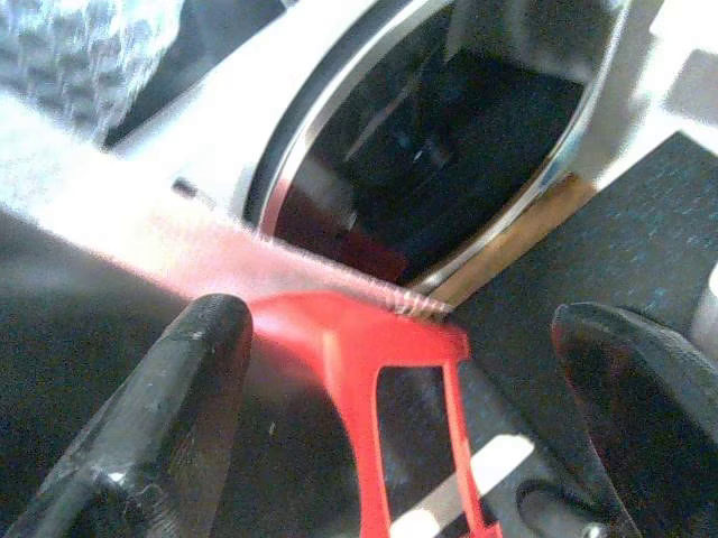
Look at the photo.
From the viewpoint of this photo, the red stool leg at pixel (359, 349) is thirty-four centimetres away.
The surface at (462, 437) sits sixty-one centimetres from the camera.
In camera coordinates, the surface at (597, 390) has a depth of eight centimetres.
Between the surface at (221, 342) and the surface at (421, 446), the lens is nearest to the surface at (221, 342).
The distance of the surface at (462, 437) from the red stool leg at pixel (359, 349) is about thirty-five centimetres.
